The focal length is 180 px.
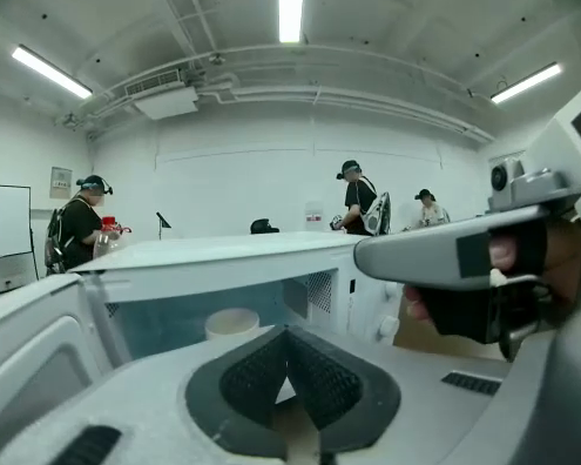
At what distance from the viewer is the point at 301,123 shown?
2.558 m

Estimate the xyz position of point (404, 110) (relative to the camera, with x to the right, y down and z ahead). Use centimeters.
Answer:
(173.4, -185.5, 215.0)

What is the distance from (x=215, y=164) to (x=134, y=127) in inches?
79.08

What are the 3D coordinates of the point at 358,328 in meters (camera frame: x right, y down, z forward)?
(0.115, 0.159, 0.263)

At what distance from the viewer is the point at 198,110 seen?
2462mm

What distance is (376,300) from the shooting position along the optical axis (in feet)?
0.858

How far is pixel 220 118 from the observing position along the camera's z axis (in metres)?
2.490

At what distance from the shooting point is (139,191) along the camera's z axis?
8.091ft

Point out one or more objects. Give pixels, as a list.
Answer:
- pale cup (232,321)

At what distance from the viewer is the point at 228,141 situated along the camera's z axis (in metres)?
2.520

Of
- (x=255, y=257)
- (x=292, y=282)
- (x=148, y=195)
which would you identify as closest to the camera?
(x=255, y=257)

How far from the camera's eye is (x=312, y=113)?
2555mm

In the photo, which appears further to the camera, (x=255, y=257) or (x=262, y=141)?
(x=262, y=141)

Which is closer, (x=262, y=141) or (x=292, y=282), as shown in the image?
(x=292, y=282)

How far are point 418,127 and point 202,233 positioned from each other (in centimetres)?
423.2

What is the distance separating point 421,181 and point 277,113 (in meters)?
2.702

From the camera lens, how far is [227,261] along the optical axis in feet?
0.566

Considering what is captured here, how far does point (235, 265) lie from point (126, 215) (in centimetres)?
368.1
